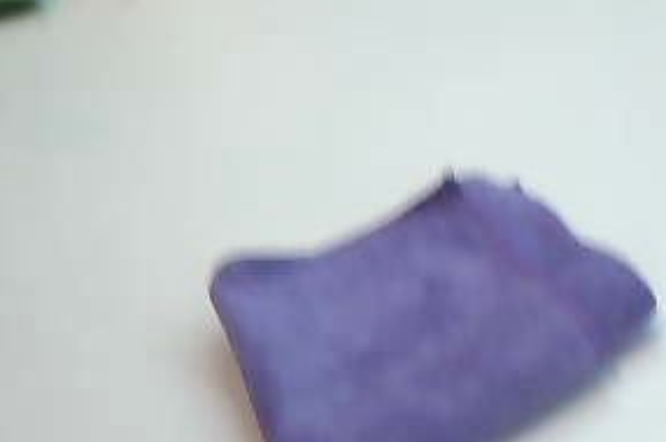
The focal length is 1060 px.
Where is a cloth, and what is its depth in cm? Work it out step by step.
Location: (420, 324)
Edges: (252, 407), (629, 266)
Apparent size = √((629 − 252)² + (407 − 266)²) = 403 px
Physical size ≈ 16.6 cm
Distance from the camera = focal length × physical size ÷ apparent size = 1060 × 16.6 ÷ 403 = 43.7 cm
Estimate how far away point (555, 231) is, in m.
0.491
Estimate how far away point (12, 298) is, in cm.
57.5
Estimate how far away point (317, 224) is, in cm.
56.3
